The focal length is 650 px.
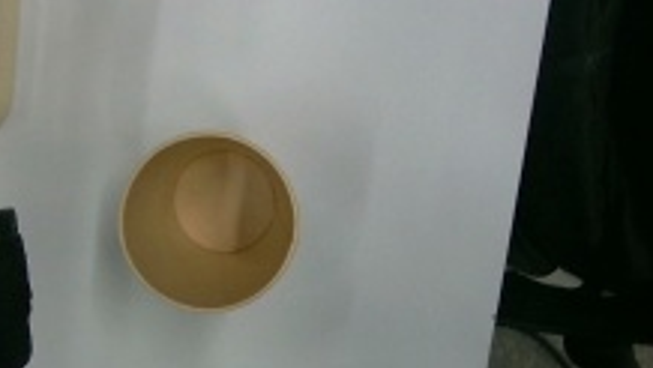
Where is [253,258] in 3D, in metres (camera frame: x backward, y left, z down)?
(-0.319, 0.037, 0.037)

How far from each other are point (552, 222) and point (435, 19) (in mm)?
135

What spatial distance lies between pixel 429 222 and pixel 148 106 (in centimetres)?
16.0

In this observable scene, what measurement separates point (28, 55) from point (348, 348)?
0.749ft

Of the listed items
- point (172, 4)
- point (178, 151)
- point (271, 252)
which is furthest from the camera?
point (172, 4)

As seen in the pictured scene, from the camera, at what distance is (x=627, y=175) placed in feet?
1.155

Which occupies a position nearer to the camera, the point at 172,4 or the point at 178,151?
the point at 178,151

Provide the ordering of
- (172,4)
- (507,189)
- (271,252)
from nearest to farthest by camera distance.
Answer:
(271,252) < (172,4) < (507,189)

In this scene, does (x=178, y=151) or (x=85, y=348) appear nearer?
(x=178, y=151)

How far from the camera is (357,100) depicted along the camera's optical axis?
340mm

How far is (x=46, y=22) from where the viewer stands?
0.324 metres

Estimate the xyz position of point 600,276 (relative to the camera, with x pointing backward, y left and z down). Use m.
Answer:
(-0.390, -0.160, 0.055)

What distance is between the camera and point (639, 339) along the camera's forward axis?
498 millimetres

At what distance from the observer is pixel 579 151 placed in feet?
1.156

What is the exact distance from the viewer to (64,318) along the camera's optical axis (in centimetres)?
34.0

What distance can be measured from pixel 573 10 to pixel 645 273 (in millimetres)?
146

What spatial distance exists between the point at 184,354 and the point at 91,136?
12.7cm

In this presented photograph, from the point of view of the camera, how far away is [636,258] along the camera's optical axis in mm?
362

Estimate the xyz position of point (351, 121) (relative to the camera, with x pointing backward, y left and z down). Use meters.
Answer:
(-0.341, -0.012, -0.032)

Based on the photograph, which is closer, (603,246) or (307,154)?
(307,154)

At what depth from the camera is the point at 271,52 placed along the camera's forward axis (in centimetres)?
33.4

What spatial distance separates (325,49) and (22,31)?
0.506ft

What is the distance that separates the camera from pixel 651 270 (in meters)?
0.360
